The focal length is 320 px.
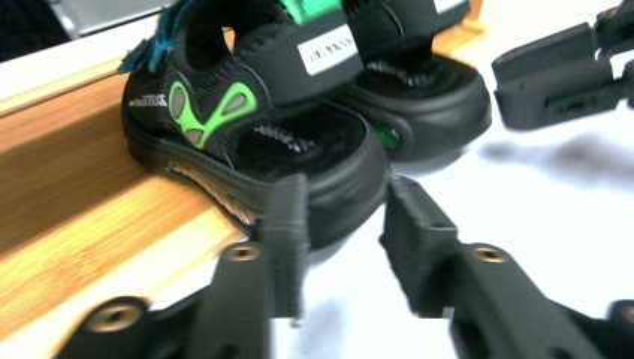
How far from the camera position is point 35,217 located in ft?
0.550

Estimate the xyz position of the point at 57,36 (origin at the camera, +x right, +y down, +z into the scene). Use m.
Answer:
(-1.398, -0.771, 1.742)

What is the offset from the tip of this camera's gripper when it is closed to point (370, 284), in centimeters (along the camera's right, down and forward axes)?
(1.3, 3.9, 2.7)

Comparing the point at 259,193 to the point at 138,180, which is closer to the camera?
the point at 259,193

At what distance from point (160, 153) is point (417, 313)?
14.3 cm

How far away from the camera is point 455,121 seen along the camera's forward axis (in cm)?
15.0

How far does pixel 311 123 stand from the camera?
0.492 feet

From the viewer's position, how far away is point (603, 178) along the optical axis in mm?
172

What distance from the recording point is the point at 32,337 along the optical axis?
0.408 ft

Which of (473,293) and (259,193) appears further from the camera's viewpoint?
(259,193)

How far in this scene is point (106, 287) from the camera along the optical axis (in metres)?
0.138

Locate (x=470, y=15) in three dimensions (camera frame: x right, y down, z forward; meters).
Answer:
(0.139, -0.147, 0.289)

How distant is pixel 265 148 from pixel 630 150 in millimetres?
209

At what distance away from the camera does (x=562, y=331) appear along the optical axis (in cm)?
4.9

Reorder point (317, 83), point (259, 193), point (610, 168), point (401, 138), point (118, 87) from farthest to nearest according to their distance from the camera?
point (118, 87) > point (610, 168) > point (401, 138) > point (259, 193) > point (317, 83)

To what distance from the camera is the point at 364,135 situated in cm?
13.7

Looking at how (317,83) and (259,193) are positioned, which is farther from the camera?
(259,193)

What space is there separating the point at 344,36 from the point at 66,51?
1.206 ft

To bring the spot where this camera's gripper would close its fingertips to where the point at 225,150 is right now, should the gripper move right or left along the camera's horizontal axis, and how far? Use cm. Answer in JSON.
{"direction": "left", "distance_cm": 4.9}

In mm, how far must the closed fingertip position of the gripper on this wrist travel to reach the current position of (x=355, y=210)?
18

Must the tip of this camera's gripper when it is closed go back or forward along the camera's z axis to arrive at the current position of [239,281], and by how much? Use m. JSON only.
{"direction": "back", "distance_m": 0.052}

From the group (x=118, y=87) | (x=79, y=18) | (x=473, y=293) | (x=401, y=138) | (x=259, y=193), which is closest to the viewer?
(x=473, y=293)

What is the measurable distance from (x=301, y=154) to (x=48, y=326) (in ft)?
0.400

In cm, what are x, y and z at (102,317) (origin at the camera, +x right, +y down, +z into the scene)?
(-3.8, 2.5, 5.7)

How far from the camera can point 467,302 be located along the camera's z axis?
6.4 cm

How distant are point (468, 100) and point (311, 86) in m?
0.085

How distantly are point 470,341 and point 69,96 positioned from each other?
0.993 feet
